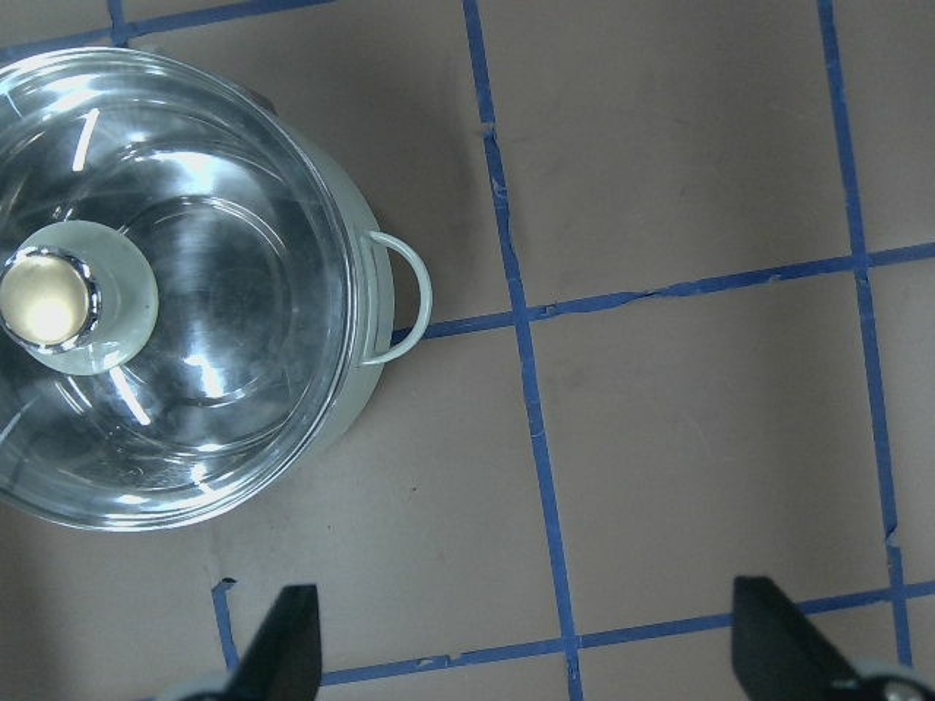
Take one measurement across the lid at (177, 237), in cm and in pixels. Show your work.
Physical span ≈ 23.6 cm
Endpoints: (177, 63), (177, 523)
Span in the image = 523 - 63 = 460 px
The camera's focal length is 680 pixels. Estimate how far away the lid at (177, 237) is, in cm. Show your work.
Depth = focal length · physical span / span in the image = 680 · 23.6 / 460 = 34.9 cm
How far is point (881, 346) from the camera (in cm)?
46.7
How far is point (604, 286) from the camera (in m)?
0.468
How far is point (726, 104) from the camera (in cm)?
45.8
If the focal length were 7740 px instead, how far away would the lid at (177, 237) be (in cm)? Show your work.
Depth = focal length · physical span / span in the image = 7740 · 23.6 / 460 = 397.1 cm
